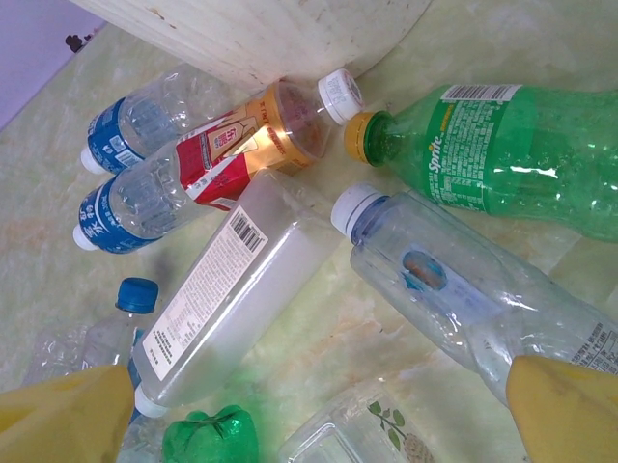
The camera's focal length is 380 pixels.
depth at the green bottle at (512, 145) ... 151 mm
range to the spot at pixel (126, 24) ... 191 mm
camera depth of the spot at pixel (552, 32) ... 201 mm
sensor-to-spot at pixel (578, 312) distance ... 146 mm
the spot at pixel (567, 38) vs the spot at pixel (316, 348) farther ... the spot at pixel (316, 348)
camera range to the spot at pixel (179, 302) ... 246 mm
